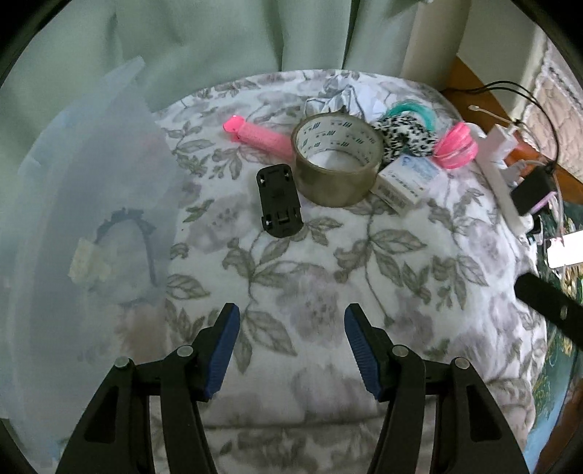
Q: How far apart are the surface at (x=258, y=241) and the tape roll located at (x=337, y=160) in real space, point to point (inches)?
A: 4.9 in
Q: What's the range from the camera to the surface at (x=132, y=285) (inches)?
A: 5.7 in
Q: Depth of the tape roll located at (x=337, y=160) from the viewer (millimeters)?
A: 228 mm
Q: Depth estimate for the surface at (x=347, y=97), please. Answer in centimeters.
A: 18.0 cm
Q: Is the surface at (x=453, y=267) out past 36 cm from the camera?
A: no
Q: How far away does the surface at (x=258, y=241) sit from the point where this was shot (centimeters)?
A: 20.3 cm
